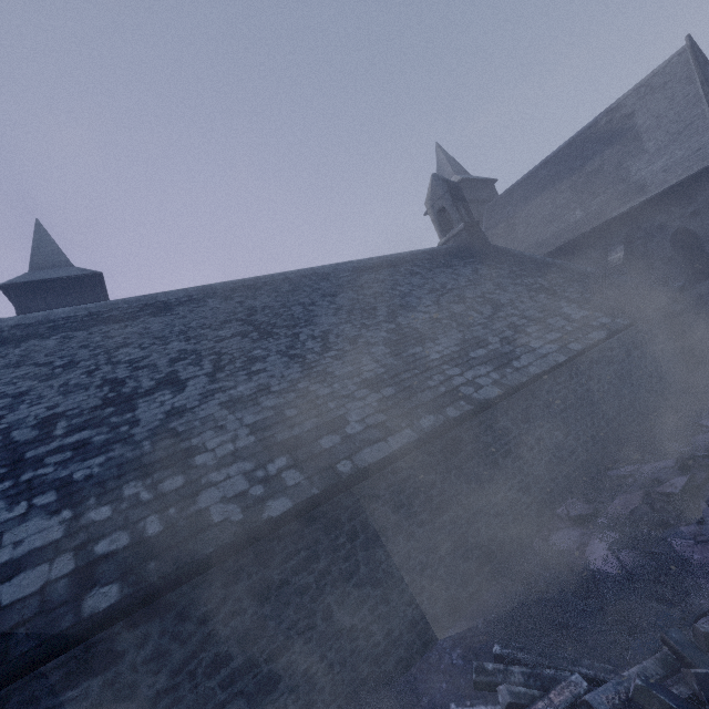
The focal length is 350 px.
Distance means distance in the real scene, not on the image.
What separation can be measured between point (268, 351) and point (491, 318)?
6.60 meters

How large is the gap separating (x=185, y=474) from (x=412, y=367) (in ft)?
16.4

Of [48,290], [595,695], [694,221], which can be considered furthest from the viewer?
[48,290]

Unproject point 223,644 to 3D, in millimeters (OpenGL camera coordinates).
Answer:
(-1569, -3463, -4238)

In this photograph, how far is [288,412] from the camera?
21.4 feet

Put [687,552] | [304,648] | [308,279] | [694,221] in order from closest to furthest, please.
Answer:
1. [304,648]
2. [687,552]
3. [308,279]
4. [694,221]

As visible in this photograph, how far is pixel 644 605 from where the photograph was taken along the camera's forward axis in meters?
4.43

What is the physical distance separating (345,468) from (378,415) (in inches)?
55.0

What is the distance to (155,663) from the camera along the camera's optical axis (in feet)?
12.8

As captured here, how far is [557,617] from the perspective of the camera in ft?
15.4

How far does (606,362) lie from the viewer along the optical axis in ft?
32.7

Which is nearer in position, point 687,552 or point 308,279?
point 687,552

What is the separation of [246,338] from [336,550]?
558cm

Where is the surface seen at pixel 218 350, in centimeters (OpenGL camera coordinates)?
(-322, 9, -840)

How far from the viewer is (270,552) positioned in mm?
4742

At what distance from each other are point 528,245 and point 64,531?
24.0 meters

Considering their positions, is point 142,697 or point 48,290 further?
point 48,290

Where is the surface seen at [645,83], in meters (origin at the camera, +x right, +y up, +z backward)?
(14.82, 13.80, -18.06)

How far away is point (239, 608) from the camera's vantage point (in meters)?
4.41

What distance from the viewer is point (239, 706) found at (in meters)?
4.16

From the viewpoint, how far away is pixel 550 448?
7.91 m

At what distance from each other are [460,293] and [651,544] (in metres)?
8.57
